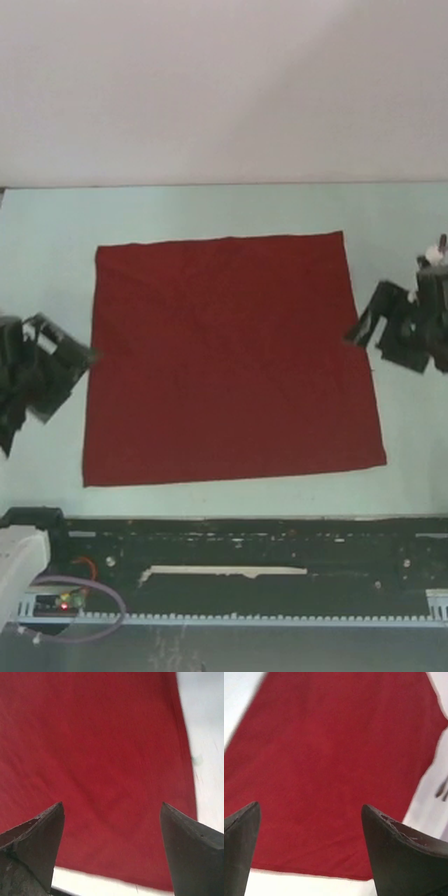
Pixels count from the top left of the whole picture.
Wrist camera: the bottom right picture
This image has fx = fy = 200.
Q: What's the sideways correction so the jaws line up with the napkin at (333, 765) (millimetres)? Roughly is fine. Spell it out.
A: Right thirty-seven millimetres.
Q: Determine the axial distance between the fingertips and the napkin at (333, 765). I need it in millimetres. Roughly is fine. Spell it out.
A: One hundred sixty-two millimetres.
